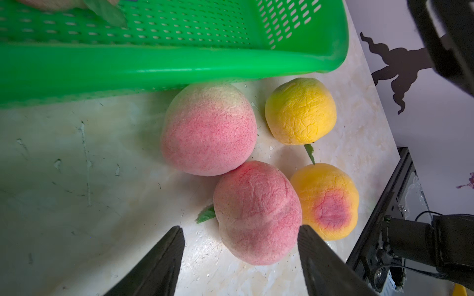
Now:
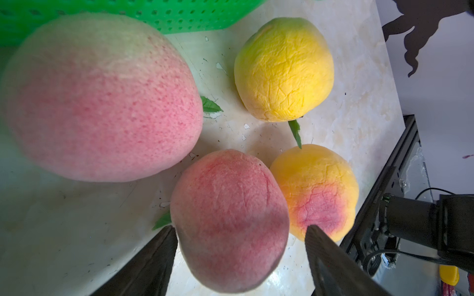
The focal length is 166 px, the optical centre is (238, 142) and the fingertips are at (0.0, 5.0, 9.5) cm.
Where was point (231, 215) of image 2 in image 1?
[264, 201]
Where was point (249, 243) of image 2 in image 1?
[276, 221]
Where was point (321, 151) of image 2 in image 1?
[329, 167]
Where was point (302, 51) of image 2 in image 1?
[316, 99]
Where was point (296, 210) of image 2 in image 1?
[313, 209]
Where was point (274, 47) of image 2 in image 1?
[298, 97]
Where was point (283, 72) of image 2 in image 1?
[304, 112]
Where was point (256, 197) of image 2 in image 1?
[278, 190]
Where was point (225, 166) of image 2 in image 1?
[255, 170]
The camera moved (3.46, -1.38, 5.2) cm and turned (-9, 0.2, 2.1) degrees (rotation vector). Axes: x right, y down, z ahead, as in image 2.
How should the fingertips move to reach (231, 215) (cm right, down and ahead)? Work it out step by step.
Same point in image 1: (264, 201)
Lens distortion: small
With the camera's turn undone = (264, 201) rotated by (9, -0.2, -2.1) degrees = (264, 172)
Disparity in y = 172 - 215 = -43 px
Pixels from centre = 172 - 142 = 30 px
Depth = (focal length * move down - pixels from centre * move ahead) / disparity = (166 * (-1.38) - 30 * 5.2) / (-43) = (-229.08 - 156) / (-43) = -385.08 / (-43) = 9.0 cm
Right of the camera: about -0.4 cm
Down from the camera: about 3.7 cm
Offset = (right, down, depth) - fingertips = (-0.4, 3.7, 9.0) - (0.0, 5.0, 9.5) = (-0.4, -1.3, -0.5) cm
Between the fingers? maybe
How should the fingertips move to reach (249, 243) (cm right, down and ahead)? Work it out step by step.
Same point in image 1: (276, 221)
Lens distortion: small
With the camera's turn undone = (276, 221) rotated by (9, -0.2, -2.1) degrees = (275, 190)
Disparity in y = 190 - 243 = -53 px
Pixels from centre = 190 - 142 = 48 px
Depth = (focal length * move down - pixels from centre * move ahead) / disparity = (166 * (-1.38) - 48 * 5.2) / (-53) = (-229.08 - 249.6) / (-53) = -478.68 / (-53) = 9.0 cm
Right of the camera: about 0.6 cm
Down from the camera: about 5.1 cm
Offset = (right, down, depth) - fingertips = (0.6, 5.1, 9.0) - (0.0, 5.0, 9.5) = (0.6, 0.1, -0.5) cm
Between the fingers? yes
